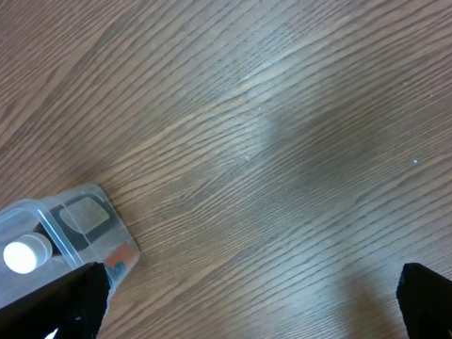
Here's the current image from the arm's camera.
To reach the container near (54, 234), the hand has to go left.
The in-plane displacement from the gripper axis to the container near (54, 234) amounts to 17.2 cm to the left and 9.2 cm down.
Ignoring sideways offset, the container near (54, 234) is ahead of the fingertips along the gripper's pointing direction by 14.6 cm.
